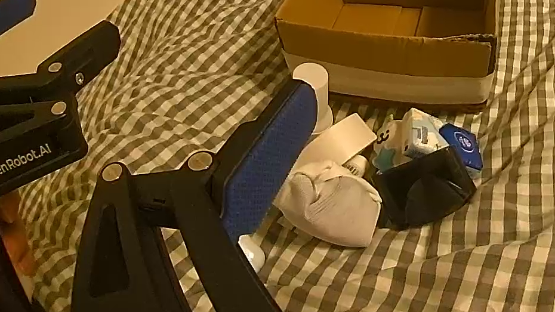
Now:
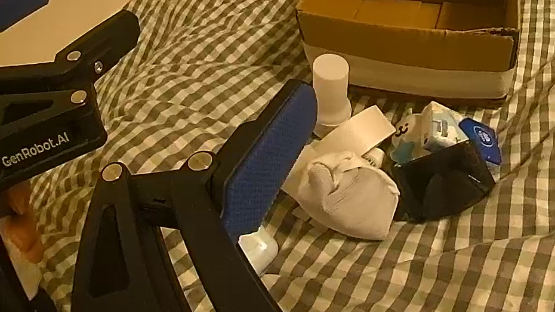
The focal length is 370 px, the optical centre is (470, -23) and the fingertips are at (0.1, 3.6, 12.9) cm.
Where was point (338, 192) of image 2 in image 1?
[319, 202]
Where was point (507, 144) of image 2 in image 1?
[488, 149]
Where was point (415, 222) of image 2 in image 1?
[398, 228]
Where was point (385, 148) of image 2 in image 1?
[367, 155]
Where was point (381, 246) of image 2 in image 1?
[364, 253]
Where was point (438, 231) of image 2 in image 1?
[421, 238]
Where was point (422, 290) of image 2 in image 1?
[405, 297]
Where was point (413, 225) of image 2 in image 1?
[396, 231]
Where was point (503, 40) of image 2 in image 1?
[481, 47]
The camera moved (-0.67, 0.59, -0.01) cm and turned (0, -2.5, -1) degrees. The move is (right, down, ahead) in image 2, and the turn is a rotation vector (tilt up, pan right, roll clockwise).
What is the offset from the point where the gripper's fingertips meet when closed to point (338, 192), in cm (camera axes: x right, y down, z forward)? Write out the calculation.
Match in image 1: (319, 202)
Lens distortion: too large to triangulate
Depth by eye ≈ 19.8 cm
Right of the camera ≈ -8.5 cm
Down from the camera ≈ 13.9 cm
Offset = (right, down, depth) - fingertips = (-8.5, 13.9, 19.8) - (0.1, 3.6, 12.9) = (-8.6, 10.3, 6.9) cm
If I closed now, would that point be between the fingertips? no
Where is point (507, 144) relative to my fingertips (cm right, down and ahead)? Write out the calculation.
Match in image 1: (488, 149)
Lens distortion: too large to triangulate
Depth by eye ≈ 32.1 cm
Right of the camera ≈ 3.5 cm
Down from the camera ≈ 15.6 cm
Offset = (right, down, depth) - fingertips = (3.5, 15.6, 32.1) - (0.1, 3.6, 12.9) = (3.4, 12.0, 19.2) cm
If I closed now, would that point be between the fingertips? no
